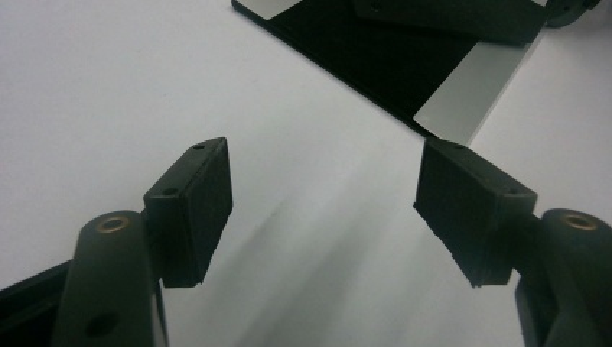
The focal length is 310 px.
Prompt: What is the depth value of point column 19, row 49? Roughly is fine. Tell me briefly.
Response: The depth is 155 millimetres.

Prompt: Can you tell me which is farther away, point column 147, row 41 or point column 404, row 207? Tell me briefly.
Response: Point column 147, row 41 is further away.

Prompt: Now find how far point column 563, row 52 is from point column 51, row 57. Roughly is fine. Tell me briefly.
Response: Approximately 329 millimetres.

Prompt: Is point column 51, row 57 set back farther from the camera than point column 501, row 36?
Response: No

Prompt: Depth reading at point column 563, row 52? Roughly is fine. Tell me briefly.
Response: The depth is 230 millimetres.

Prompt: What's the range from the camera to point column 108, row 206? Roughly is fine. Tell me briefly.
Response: Roughly 122 millimetres from the viewpoint.

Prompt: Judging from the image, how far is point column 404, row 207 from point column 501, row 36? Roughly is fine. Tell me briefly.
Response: Just about 165 millimetres.

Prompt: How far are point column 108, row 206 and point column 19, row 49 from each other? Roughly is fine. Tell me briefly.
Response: Roughly 104 millimetres in a straight line.

